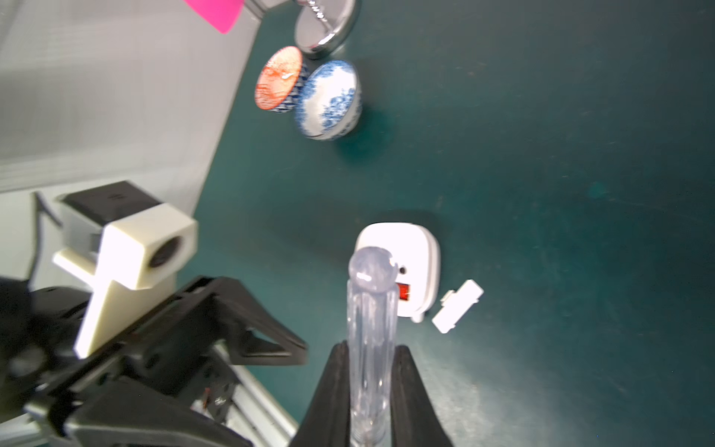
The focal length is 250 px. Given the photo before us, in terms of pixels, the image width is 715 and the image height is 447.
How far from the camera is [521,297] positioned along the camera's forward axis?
237 millimetres

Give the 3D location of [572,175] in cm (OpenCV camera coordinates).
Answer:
(20.4, -3.9, 24.2)

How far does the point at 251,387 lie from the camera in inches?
14.80

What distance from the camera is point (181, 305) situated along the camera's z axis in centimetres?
16.3

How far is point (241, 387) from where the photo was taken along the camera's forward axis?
387 mm

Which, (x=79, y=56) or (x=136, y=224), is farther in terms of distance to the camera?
(x=79, y=56)

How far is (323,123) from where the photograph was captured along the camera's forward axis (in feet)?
1.25

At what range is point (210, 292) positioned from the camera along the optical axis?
179 millimetres

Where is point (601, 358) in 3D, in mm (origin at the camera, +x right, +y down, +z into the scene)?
(192, 104, 200)

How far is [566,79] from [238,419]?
1.916 feet

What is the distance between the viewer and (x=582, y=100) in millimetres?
253

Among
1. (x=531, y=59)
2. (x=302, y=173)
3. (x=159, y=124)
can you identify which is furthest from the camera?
(x=159, y=124)

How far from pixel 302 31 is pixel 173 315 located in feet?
1.82

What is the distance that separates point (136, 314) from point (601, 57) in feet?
1.45

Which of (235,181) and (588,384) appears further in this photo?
(235,181)

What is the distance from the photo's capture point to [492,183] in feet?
0.91
